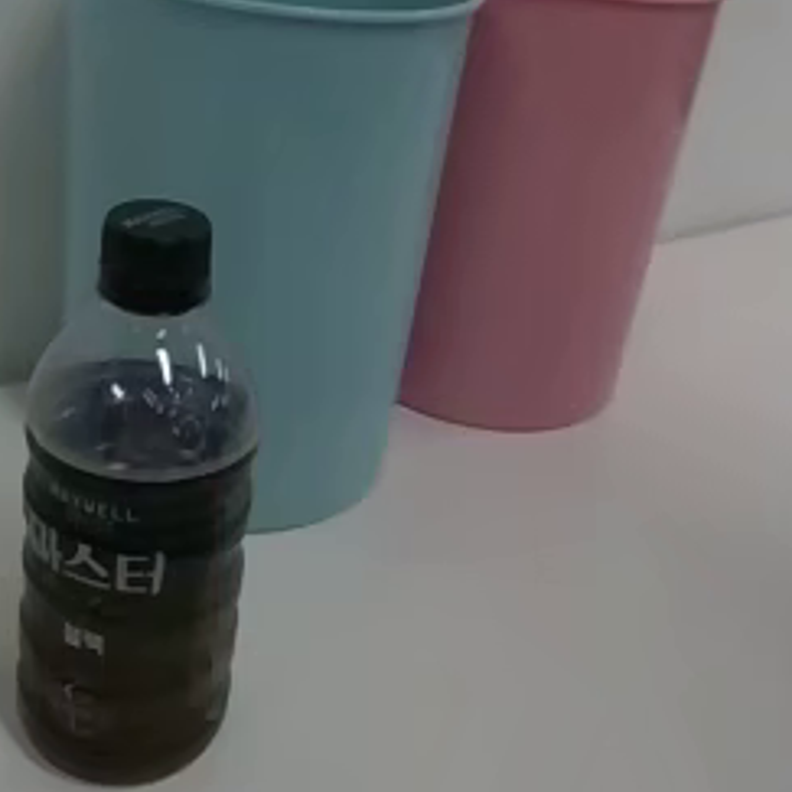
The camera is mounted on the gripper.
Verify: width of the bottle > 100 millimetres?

No.

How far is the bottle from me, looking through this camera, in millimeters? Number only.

356

